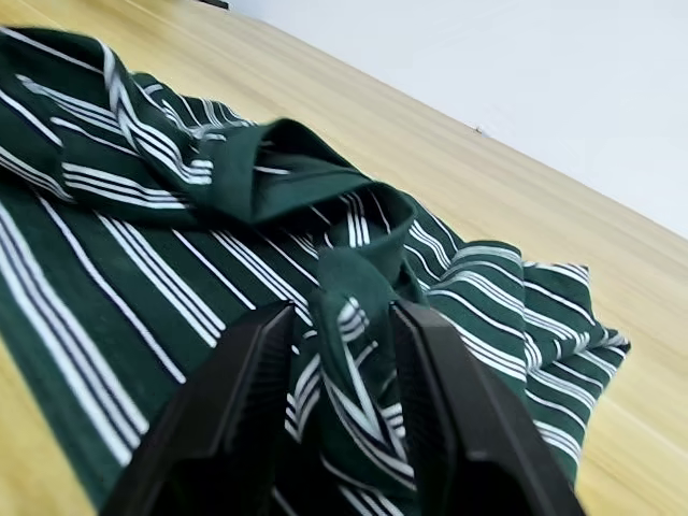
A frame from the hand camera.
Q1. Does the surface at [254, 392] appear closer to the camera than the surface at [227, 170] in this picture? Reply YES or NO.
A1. YES

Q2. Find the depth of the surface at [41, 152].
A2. Roughly 11.2 centimetres

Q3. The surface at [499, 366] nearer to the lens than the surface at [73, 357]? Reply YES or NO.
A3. NO

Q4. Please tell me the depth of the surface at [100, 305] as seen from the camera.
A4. Roughly 10.6 centimetres

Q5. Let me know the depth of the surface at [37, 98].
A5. Roughly 11.1 centimetres

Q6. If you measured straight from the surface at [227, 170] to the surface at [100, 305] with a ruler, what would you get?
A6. Roughly 6.7 centimetres

